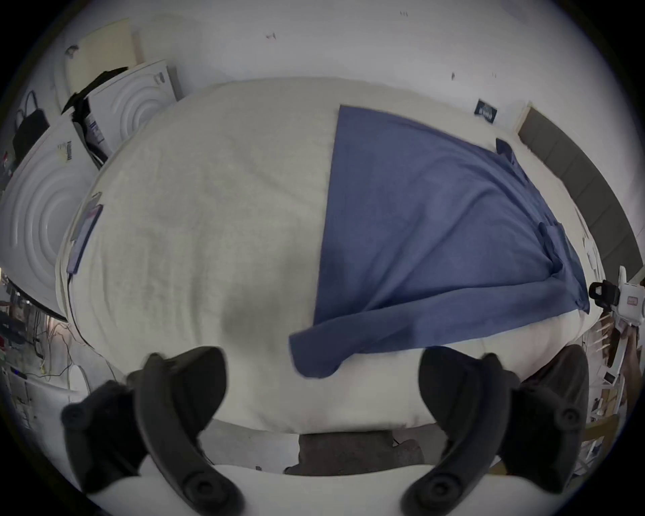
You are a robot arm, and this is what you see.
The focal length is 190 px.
<question>please estimate depth for the surface at [332, 145]
Answer in centimetres. Leave out the unit.</question>
<answer>27.2</answer>
<question>distance camera the surface at [408, 191]
Answer in centimetres. Leave out the unit.</question>
<answer>21.2</answer>
<question>How far is the surface at [254, 227] from me, looking through this camera, in centimetres? Leave out the unit.</question>
<answer>21.1</answer>
<question>From where this photo was taken, how far away is the surface at [409, 186], in centimetres? Leave out the unit.</question>
<answer>21.5</answer>
